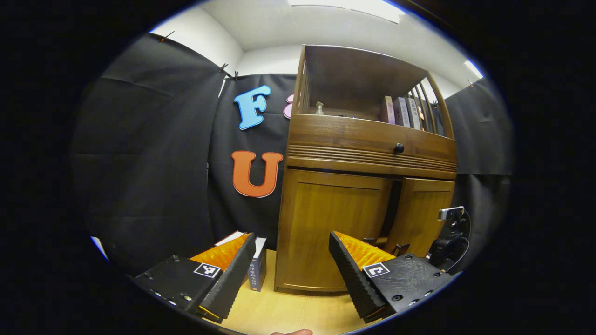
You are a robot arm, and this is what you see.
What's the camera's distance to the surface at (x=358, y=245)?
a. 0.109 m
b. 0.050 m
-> a
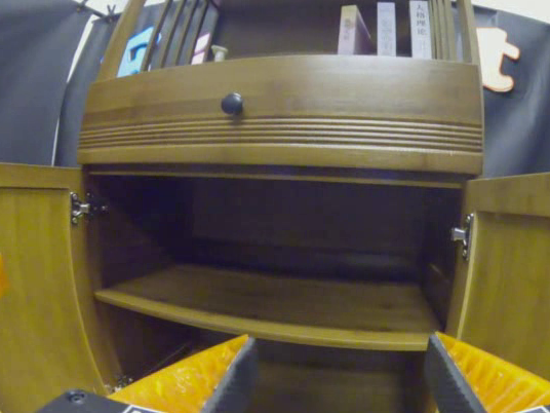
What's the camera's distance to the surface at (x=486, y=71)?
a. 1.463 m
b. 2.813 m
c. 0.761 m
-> c
